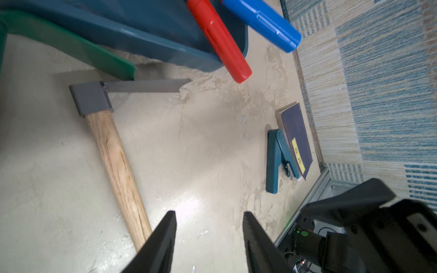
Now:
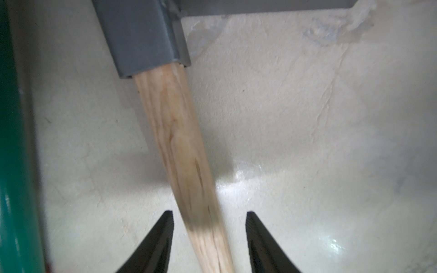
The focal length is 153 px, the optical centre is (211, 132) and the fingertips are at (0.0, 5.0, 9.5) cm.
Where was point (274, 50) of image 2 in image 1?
[153, 106]
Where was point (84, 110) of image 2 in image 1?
[35, 138]
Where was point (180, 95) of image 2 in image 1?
[111, 122]
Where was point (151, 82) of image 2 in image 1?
[96, 117]
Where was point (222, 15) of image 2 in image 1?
[127, 92]
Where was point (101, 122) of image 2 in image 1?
[49, 145]
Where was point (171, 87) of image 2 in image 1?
[107, 119]
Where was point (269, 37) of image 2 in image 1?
[150, 101]
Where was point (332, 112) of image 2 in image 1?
[184, 130]
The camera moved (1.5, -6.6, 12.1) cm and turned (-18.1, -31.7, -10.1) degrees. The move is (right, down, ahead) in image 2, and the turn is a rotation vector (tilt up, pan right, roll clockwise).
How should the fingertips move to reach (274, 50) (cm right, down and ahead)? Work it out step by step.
Match in image 1: (153, 106)
Lens distortion: small
Without the rotation = (153, 106) rotated by (18.1, 31.7, 10.1) degrees = (250, 50)
Shift in x = 250 - 274 = -24 px
Pixels from centre = 250 - 211 = 39 px
Depth = (focal length · move right - pixels from centre · move ahead) / shift = (153 · 1.5 - 39 · 12.1) / (-24) = (229.5 - 471.9) / (-24) = -242.4 / (-24) = 10.1 cm
Right of the camera ≈ 4.1 cm
Down from the camera ≈ -5.1 cm
Offset = (right, down, depth) - fingertips = (4.1, -5.1, 10.1) - (0.0, 5.0, 9.5) = (4.1, -10.1, 0.6) cm
Between the fingers? no
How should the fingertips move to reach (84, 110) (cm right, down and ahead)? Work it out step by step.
Match in image 1: (35, 138)
Lens distortion: small
Without the rotation = (35, 138) rotated by (18.1, 31.7, 10.1) degrees = (164, 77)
Shift in x = 164 - 84 = 80 px
Pixels from centre = 164 - 211 = -47 px
Depth = (focal length · move right - pixels from centre · move ahead) / shift = (153 · 1.5 - (-47) · 12.1) / 80 = (229.5 - (-568.7)) / 80 = 798.2 / 80 = 10.0 cm
Right of the camera = (x - centre x) · depth / focal length = (84 - 211) · 10.0 / 153 = -8.3 cm
Down from the camera = (y - centre y) · depth / focal length = (110 - 132) · 10.0 / 153 = -1.4 cm
Offset = (right, down, depth) - fingertips = (-8.3, -1.4, 10.0) - (0.0, 5.0, 9.5) = (-8.3, -6.4, 0.5) cm
Between the fingers? no
